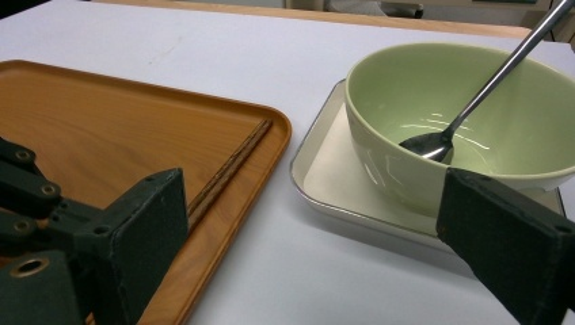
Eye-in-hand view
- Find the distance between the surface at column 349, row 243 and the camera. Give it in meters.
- 0.17 m
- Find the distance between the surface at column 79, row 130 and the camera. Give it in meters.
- 0.25 m
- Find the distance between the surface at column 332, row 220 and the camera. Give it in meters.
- 0.18 m
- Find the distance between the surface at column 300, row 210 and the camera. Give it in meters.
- 0.19 m
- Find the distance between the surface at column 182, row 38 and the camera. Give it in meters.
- 0.39 m
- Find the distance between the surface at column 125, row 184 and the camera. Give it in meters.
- 0.21 m
